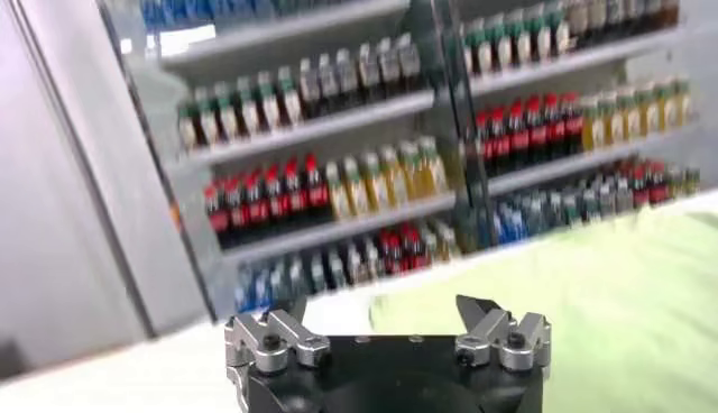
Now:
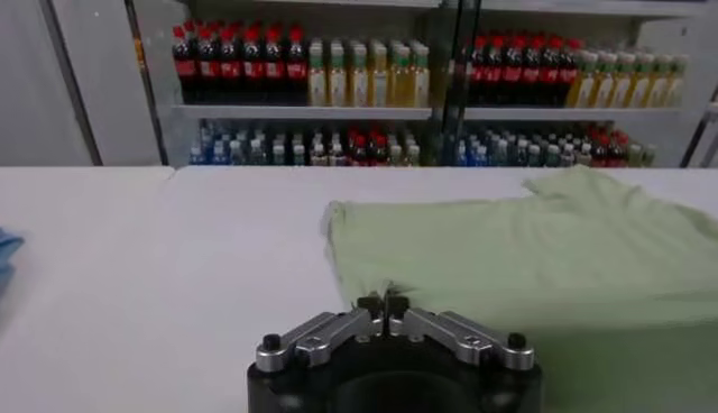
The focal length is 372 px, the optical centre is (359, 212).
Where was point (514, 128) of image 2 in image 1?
[541, 184]
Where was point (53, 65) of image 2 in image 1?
[105, 249]
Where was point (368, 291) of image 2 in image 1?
hidden
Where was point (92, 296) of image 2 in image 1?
out of view
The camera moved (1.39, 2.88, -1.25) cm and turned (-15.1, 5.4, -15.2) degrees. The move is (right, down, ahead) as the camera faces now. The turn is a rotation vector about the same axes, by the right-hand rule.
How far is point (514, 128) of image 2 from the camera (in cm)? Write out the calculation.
Match in image 1: (541, 184)
Lens distortion: small
Corrected for the turn = (541, 184) rotated by (15.1, -5.4, 15.2) degrees = (519, 131)
Shift in x = 519 − 514 = 5 px, too small to triangulate
Depth by eye ≈ 163.0 cm
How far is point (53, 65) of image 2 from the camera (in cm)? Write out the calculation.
Match in image 1: (105, 249)
Lens distortion: small
Corrected for the turn = (105, 249) rotated by (15.1, -5.4, 15.2) degrees = (53, 69)
Shift in y = 69 − 65 = 4 px, too small to triangulate
Depth by eye ≈ 171.9 cm
